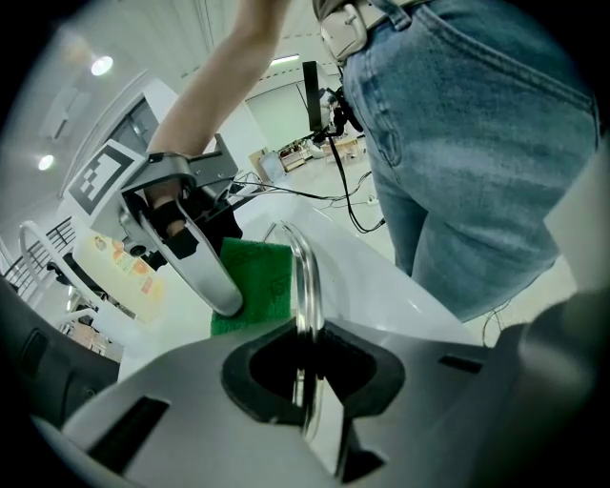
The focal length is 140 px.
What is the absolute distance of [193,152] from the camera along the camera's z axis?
11.4 centimetres

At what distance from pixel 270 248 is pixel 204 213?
8.0cm

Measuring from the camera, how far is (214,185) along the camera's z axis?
11.5cm

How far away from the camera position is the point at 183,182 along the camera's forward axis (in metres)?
0.092

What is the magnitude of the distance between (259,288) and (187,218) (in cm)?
8.1

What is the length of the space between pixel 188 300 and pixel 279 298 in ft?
1.047

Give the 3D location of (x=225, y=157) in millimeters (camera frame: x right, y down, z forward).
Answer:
(-83, -86, 120)

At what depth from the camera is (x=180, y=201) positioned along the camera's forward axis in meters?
0.094

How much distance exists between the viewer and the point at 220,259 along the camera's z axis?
0.378 feet

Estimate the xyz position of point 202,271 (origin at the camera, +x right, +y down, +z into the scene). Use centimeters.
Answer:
(-7.3, 2.0, 8.5)

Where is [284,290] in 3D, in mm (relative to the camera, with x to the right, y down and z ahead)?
(-22, 43, 126)

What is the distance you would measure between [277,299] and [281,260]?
36 mm

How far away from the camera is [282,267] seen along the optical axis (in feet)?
0.437

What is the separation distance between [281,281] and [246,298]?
35 mm

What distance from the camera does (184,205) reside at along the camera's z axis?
101mm

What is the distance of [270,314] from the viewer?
115mm

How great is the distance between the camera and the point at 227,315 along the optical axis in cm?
9.7
